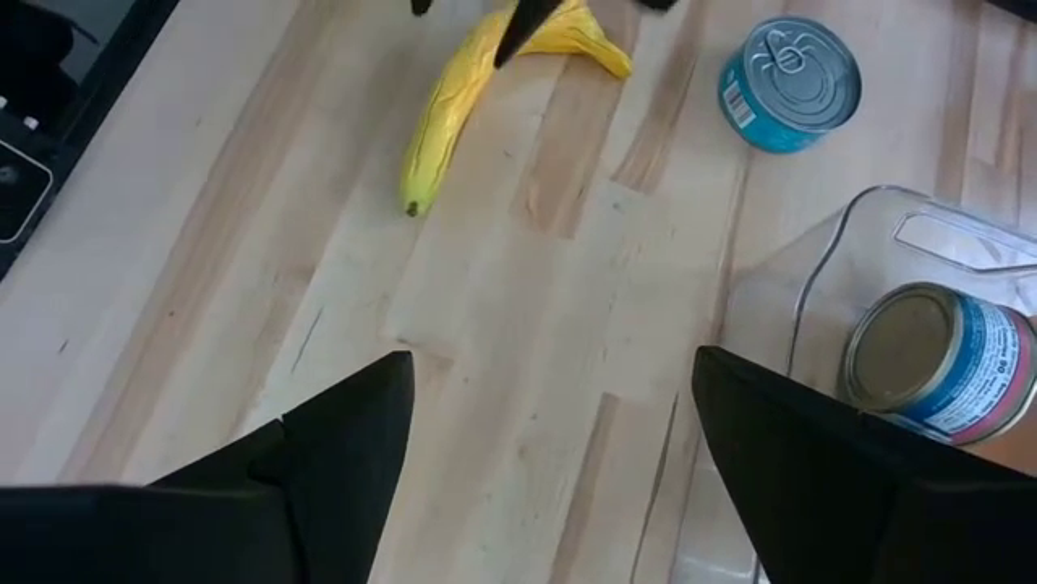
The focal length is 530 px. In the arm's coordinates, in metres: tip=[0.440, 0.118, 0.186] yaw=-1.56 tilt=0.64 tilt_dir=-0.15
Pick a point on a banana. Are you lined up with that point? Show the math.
Banana: at (571, 33)
Spot straight below the gripper: (493, 415)
Error right in the picture: about 0.045 m
Error up in the picture: about 0.234 m
Picture right, in the arm's axes = (cos(yaw), sin(yaw)) = (cos(-1.56), sin(-1.56)) = (0.011, -1.000)
Picture up, in the arm's axes = (-sin(yaw), cos(yaw)) = (1.000, 0.011)
Move = error right * picture right + error up * picture up = 0.045 * (0.011, -1.000) + 0.234 * (1.000, 0.011) = (0.234, -0.042) m
New position = tip + move = (0.440, 0.118) + (0.234, -0.042) = (0.674, 0.076) m
Length of the move = sqrt(0.234^2 + (-0.042)^2) = 0.238 m
Lined up (within 0.02 m)? 0.238 >= 0.02, so no
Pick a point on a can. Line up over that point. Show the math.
Can: at (789, 75)
Spot straight below the gripper: (493, 415)
Error right in the picture: about 0.190 m
Error up in the picture: about 0.215 m
Picture right, in the arm's axes = (cos(yaw), sin(yaw)) = (cos(-1.56), sin(-1.56)) = (0.011, -1.000)
Picture up, in the arm's axes = (-sin(yaw), cos(yaw)) = (1.000, 0.011)
Move = error right * picture right + error up * picture up = 0.190 * (0.011, -1.000) + 0.215 * (1.000, 0.011) = (0.217, -0.188) m
New position = tip + move = (0.440, 0.118) + (0.217, -0.188) = (0.657, -0.070) m
Length of the move = sqrt(0.217^2 + (-0.188)^2) = 0.287 m
Already lined up (within 0.02 m)? 0.287 >= 0.02, so no
